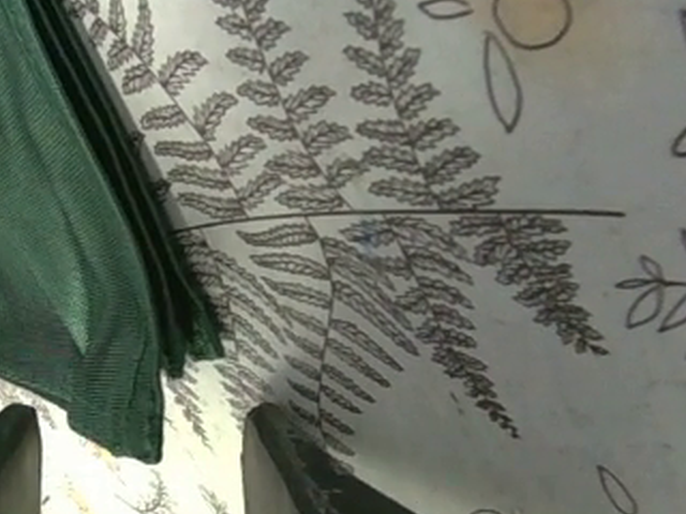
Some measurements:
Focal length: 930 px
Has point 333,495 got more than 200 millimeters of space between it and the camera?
No

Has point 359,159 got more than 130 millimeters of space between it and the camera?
No

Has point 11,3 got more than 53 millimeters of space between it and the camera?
Yes

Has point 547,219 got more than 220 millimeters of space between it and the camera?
No

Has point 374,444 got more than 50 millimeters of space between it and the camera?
Yes

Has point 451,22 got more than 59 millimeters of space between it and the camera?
Yes

